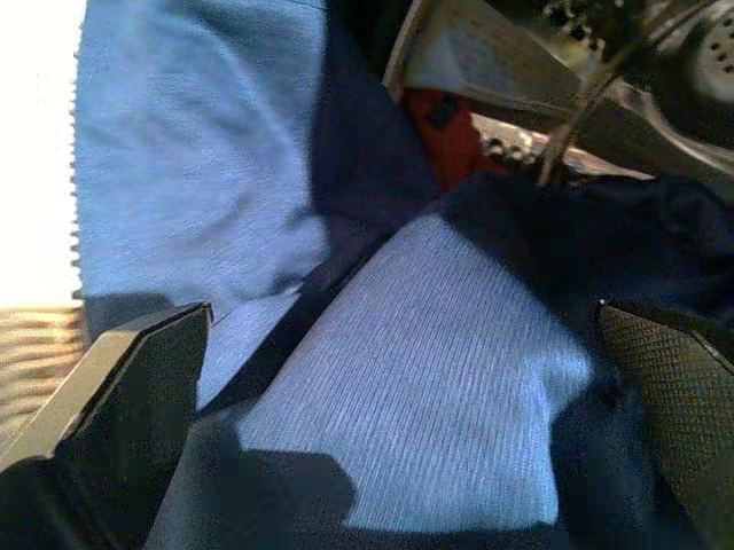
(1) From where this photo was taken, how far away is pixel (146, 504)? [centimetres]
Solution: approx. 7.6 centimetres
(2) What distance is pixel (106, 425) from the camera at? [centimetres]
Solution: approx. 6.5 centimetres
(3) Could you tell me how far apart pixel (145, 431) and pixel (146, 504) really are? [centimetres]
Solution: approx. 1.3 centimetres
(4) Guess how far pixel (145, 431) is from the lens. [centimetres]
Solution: approx. 7.6 centimetres
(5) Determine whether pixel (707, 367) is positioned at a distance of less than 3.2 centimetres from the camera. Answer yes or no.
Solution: no
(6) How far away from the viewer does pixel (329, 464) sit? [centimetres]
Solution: approx. 9.0 centimetres
